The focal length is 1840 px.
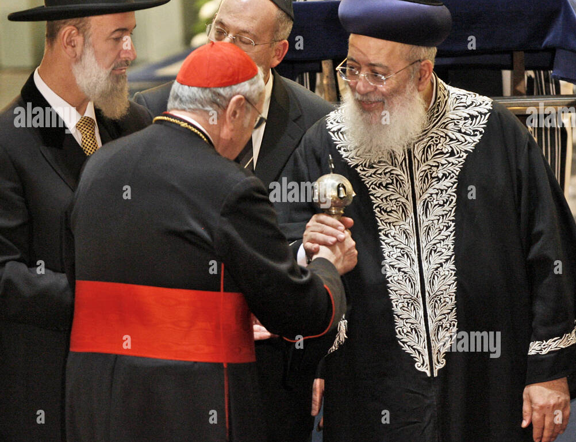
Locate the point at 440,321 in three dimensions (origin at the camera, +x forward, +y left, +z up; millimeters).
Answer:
(5208, -430, -284)

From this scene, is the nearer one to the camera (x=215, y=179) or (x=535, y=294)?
(x=215, y=179)

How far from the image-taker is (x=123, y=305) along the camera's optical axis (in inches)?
176

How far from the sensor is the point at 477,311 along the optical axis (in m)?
5.20

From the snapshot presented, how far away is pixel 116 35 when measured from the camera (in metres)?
5.29

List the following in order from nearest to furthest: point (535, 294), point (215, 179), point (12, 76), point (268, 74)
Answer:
point (215, 179) → point (535, 294) → point (268, 74) → point (12, 76)

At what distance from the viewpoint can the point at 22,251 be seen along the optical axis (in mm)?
4923

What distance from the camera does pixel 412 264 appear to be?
5244mm

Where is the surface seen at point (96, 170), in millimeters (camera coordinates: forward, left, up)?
(4527, 470, 124)

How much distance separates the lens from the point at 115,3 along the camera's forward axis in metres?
5.26

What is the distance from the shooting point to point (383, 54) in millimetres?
5182

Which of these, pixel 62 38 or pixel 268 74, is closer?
pixel 62 38

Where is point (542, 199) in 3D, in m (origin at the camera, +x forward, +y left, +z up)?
(5.09, -0.70, 0.06)

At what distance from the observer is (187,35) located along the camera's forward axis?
61.0ft

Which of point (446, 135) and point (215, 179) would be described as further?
point (446, 135)

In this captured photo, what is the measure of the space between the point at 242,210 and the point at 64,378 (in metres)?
0.99

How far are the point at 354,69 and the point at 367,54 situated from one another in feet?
0.21

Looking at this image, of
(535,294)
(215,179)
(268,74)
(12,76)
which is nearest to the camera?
(215,179)

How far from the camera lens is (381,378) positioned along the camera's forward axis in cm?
522

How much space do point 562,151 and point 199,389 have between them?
8.70 feet

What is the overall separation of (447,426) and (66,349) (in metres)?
1.09

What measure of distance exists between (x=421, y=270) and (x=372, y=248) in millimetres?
162

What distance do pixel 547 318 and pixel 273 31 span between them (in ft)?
5.12
